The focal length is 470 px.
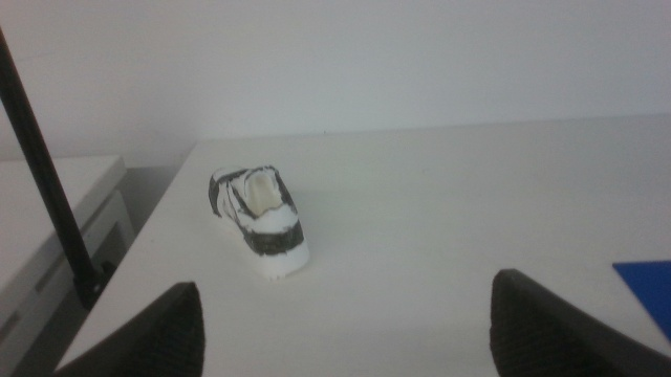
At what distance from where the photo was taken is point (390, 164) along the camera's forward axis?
22.56 inches

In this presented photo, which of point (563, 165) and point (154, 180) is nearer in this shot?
point (563, 165)

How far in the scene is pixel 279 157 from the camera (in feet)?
2.02

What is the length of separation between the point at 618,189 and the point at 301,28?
1.313 feet

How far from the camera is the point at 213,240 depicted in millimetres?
448

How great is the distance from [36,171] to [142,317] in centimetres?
41.8

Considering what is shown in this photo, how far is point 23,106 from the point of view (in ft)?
1.38

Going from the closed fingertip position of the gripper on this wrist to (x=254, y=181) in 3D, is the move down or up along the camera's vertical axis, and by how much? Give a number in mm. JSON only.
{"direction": "up", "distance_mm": 37}

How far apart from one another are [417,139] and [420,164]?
85 mm

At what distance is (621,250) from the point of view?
1.300ft

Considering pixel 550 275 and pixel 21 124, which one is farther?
pixel 21 124

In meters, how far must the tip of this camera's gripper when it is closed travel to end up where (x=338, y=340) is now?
0.22

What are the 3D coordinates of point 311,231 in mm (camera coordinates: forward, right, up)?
(449, -22, -41)

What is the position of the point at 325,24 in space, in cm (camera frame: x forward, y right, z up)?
(58.6, -1.2, 20.2)

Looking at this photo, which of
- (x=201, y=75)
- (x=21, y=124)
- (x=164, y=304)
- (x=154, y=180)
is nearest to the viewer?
(x=164, y=304)

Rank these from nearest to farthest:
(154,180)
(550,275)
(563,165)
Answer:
(550,275)
(563,165)
(154,180)

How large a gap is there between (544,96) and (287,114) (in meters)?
0.34

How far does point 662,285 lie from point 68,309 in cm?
54.0

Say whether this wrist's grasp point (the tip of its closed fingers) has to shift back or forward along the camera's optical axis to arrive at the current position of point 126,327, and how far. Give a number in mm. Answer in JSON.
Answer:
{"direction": "back", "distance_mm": 26}

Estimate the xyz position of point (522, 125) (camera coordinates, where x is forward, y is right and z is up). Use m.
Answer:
(0.665, 0.261, 0.089)

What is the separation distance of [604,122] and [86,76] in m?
0.69

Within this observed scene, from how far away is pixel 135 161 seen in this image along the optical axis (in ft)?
2.24

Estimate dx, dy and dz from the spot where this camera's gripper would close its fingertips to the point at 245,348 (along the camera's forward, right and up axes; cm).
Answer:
(20.9, -6.6, -7.9)

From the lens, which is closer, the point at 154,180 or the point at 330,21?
the point at 330,21

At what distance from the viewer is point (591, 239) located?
412mm

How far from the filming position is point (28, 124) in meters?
0.43

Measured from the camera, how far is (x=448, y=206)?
47.4 centimetres
